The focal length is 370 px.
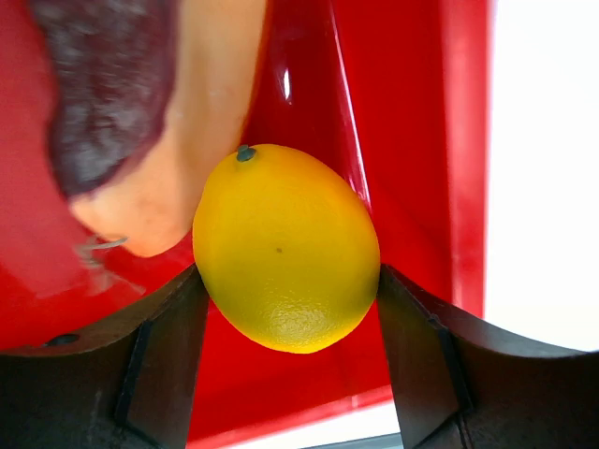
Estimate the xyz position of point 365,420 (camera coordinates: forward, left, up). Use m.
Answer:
(0.312, -0.056, -0.166)

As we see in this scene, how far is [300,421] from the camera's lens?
160mm

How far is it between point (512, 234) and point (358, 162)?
0.12 meters

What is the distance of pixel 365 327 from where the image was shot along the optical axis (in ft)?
0.59

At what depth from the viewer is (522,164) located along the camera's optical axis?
200 millimetres

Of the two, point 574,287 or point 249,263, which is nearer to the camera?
point 249,263

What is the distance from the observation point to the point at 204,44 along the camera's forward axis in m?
0.12

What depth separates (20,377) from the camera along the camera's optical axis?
0.05m

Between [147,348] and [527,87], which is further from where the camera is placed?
[527,87]

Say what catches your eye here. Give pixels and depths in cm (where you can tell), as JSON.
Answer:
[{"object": "orange papaya slice", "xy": [206, 112], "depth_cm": 13.5}, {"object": "red tray", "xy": [411, 140]}, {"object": "yellow citrus", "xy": [284, 248], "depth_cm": 11.6}]

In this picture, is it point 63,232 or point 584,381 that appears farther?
point 63,232

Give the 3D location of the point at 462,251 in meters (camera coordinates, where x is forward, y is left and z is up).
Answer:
(0.124, -0.055, -0.008)

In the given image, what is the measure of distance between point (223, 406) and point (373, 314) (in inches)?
3.27

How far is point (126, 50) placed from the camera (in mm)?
123

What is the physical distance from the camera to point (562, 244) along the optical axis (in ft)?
0.77

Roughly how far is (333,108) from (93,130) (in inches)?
3.87

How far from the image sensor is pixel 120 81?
0.421 feet

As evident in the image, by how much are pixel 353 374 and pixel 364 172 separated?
0.10 meters
